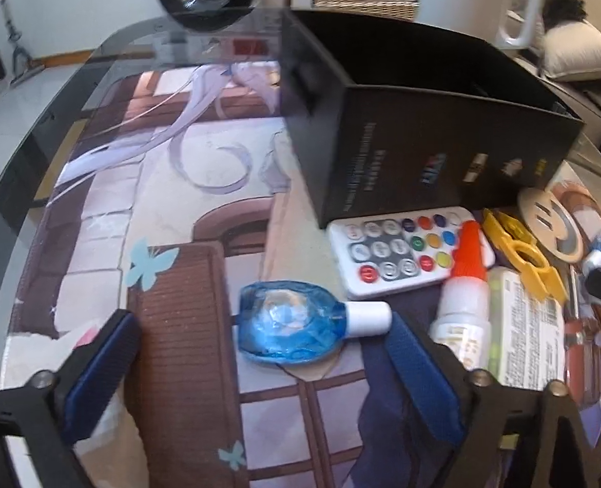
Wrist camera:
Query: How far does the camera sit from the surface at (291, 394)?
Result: 10.5 cm.
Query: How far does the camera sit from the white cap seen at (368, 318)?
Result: 11.3 cm.
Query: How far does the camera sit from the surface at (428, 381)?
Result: 8.0 cm.
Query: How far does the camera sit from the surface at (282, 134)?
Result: 19.4 cm.
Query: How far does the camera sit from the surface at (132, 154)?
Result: 17.2 cm.
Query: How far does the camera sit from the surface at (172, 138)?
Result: 18.3 cm.
